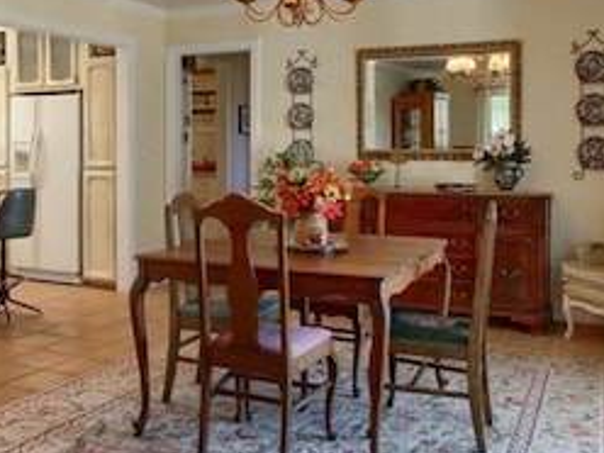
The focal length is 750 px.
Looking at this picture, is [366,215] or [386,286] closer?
[386,286]

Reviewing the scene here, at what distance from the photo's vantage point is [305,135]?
5.84 m

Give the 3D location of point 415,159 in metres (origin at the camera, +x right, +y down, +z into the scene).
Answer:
(0.80, -0.50, 5.59)

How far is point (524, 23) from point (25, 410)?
4.01 metres

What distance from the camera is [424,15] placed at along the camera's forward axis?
214 inches

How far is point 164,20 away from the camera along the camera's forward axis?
616 cm

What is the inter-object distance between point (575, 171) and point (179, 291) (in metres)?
3.09

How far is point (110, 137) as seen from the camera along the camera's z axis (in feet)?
20.0

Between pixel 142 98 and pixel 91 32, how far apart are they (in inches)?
31.9

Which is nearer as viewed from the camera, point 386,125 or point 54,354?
point 54,354

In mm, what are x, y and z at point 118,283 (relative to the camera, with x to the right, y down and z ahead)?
(-1533, 463, 6123)

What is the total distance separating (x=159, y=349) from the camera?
4.35 m

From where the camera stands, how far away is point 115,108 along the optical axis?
6.01m

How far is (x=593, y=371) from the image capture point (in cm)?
421

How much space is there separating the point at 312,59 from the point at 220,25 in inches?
33.3

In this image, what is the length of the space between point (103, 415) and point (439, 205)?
2724mm

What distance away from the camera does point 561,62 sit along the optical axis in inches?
204

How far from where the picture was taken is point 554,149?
5.26 meters

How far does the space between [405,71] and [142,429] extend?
3458mm

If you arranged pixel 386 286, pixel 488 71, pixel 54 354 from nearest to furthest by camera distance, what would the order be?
pixel 386 286 → pixel 54 354 → pixel 488 71

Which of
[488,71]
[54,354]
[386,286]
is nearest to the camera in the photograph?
[386,286]

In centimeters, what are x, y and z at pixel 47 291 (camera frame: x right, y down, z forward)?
(-214, 53, 613)
